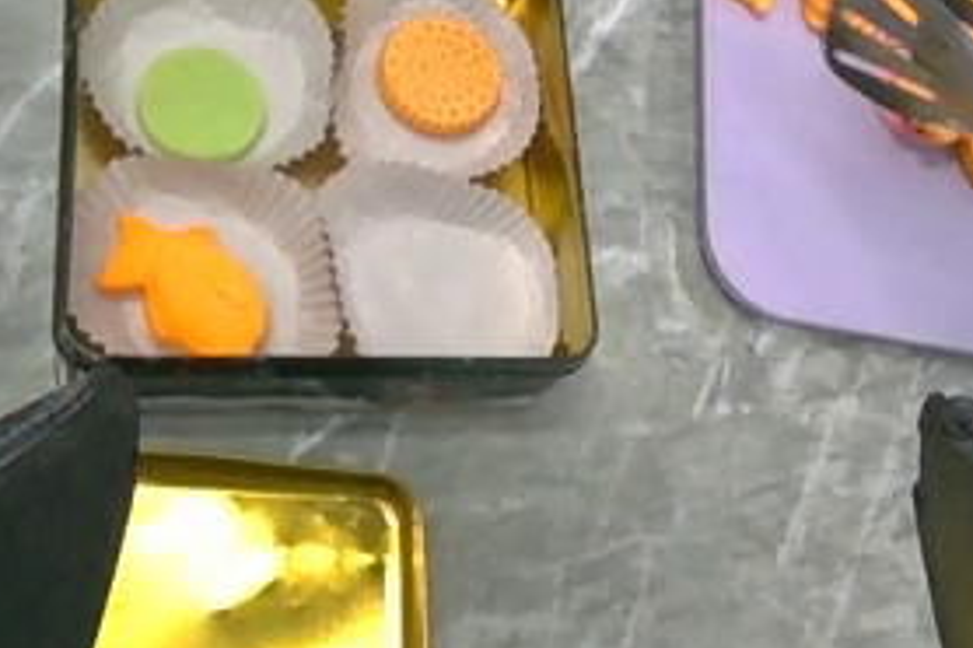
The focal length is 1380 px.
Which way does the orange cookie at pixel (x=435, y=61) slide in the picture if it's pulled away from the lime green cookie at pixel (x=204, y=106), left or right?
A: left
B: right
B: right
After rotating the frame by 180°, which direction from the lime green cookie at pixel (x=204, y=106), right or left, would you look to find the orange cookie at pixel (x=435, y=61)?
A: left
B: right
A: left
